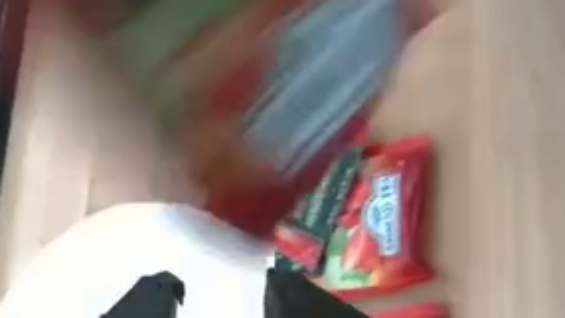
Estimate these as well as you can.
Prompt: Which one is more in the foreground, the point at <10, 224> or the point at <526, 200>?
Response: The point at <526, 200>

Prompt: Is it the case that the point at <362, 241> lies farther from the camera than the point at <99, 305>? Write 1 for yes and 0 for no.
Response: 0

Prompt: What depth would a depth sensor at the camera report for the point at <109, 289>?
Response: Approx. 35.5 cm

